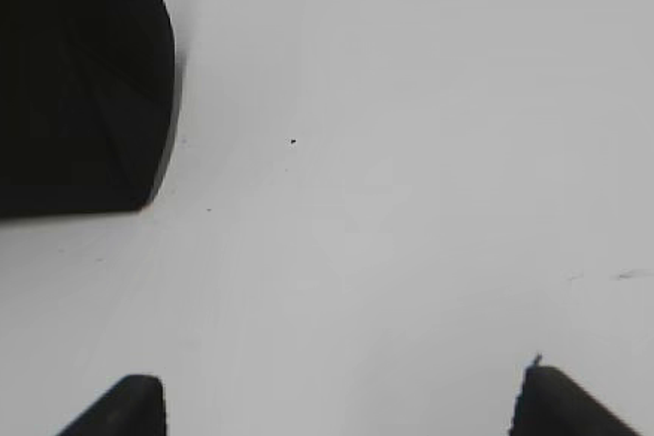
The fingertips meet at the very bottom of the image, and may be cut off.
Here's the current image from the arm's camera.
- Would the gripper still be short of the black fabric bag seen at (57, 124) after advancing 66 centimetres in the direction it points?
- Nope.
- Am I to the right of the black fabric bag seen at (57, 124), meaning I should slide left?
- Yep.
